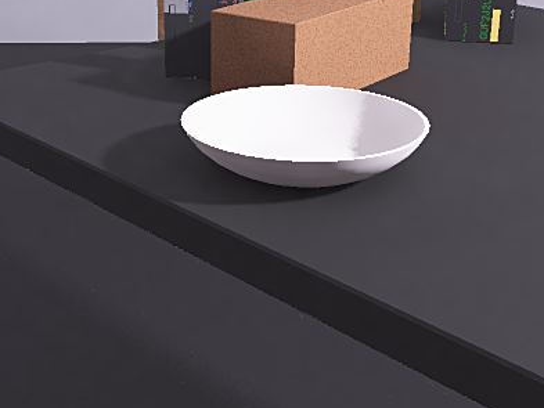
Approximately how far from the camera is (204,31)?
0.900m

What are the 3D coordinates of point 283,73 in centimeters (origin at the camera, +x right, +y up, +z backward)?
(0.9, 10.4, -80.6)

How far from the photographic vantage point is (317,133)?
2.478 ft

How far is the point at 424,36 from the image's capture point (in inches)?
42.83

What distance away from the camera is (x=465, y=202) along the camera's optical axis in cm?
65.5

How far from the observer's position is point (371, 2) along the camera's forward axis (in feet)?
2.866

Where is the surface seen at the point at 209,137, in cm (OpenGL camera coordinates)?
(-4.4, 4.7, -71.4)

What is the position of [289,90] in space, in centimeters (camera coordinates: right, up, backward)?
(1.4, 8.7, -77.1)

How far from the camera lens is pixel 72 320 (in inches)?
82.68

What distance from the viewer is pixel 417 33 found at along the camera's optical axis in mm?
1100

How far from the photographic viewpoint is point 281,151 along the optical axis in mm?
727

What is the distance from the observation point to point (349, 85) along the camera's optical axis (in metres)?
0.876
